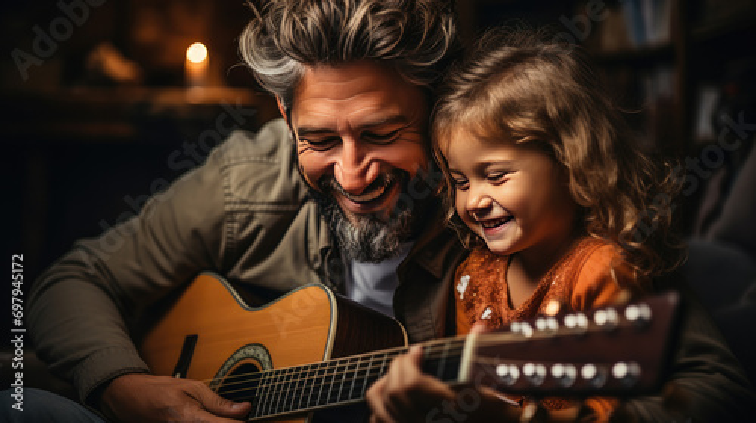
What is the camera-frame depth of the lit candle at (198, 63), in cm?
226.0
